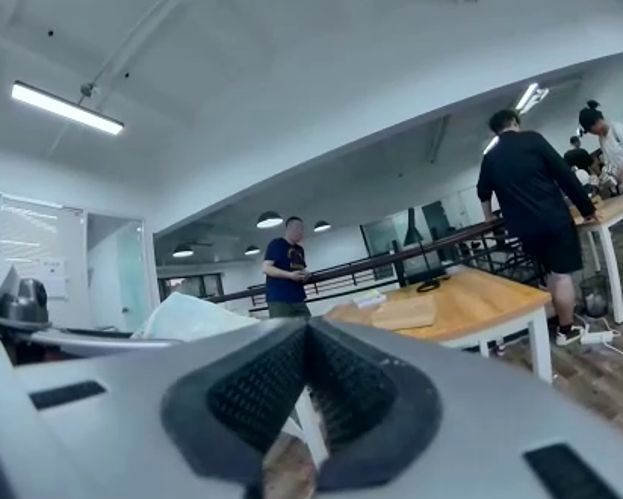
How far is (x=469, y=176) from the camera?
5.470 m

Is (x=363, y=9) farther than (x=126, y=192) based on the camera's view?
No

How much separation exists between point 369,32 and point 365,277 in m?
6.750

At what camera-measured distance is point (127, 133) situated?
8.554 ft

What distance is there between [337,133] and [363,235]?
4761 mm

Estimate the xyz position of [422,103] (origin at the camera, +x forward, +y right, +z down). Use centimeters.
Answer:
(173.9, 106.8, -132.2)

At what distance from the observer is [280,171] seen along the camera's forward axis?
229.9 centimetres

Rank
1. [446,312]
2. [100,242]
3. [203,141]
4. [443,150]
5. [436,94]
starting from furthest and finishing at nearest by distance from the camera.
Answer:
[443,150]
[100,242]
[203,141]
[436,94]
[446,312]

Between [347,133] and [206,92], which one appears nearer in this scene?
[347,133]

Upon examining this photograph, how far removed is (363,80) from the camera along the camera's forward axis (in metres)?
1.949

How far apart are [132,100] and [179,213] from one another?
5.666ft

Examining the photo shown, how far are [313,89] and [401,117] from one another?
1.054 m

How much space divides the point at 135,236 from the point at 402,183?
643.0 cm

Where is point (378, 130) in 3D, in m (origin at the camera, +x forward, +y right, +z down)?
(1.905, 0.647, -1.094)

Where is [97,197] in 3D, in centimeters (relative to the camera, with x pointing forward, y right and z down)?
(255.4, -318.0, -63.4)

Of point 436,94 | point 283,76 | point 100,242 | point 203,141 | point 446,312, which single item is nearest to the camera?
point 446,312

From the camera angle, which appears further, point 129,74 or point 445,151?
point 445,151

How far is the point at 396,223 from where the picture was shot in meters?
6.293

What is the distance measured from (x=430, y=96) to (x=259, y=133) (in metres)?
1.912

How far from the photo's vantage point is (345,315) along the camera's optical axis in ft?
4.339

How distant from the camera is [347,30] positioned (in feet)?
6.324

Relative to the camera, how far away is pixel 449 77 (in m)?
1.624

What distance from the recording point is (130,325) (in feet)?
10.209
